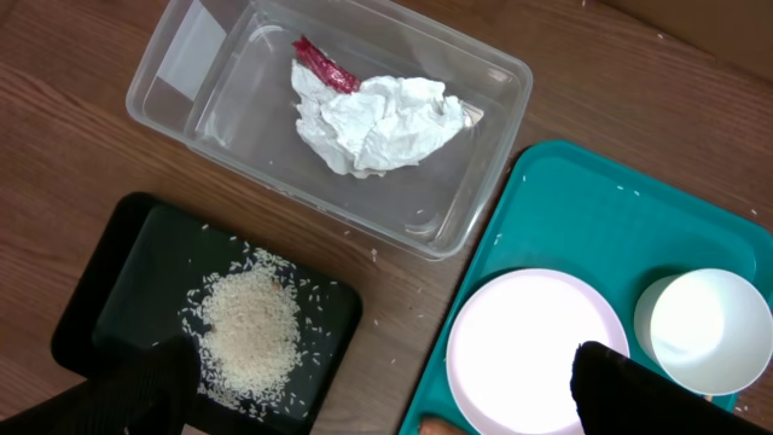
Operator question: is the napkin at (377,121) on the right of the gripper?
no

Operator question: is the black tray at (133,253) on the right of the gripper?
no

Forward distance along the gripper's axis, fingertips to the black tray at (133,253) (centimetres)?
Roughly 29.2 cm ahead of the tips.

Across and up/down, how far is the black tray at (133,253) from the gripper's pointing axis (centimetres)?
It's 27.6 cm to the left and 14.8 cm down in the gripper's frame.

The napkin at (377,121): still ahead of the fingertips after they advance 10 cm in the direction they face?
yes

